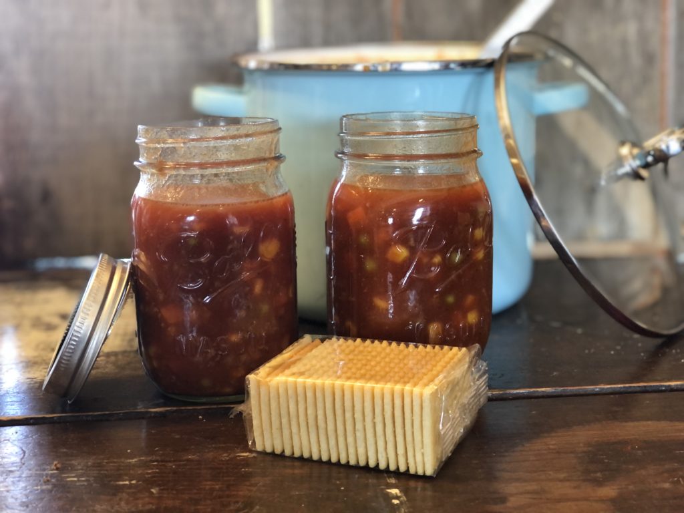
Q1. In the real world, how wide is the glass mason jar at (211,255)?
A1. 0.079 m

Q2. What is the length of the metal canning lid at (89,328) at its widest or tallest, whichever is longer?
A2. 0.072 m

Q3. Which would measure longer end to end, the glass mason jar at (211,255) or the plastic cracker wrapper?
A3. the glass mason jar

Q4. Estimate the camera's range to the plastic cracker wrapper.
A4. 0.547 m

